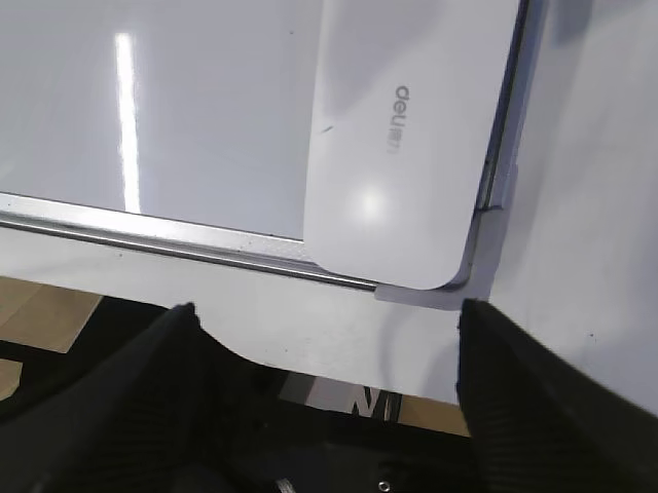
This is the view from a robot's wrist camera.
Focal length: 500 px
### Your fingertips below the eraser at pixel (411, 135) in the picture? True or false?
True.

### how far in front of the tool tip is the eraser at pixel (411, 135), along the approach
It's 69 mm.

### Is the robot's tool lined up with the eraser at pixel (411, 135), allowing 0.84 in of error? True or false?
False

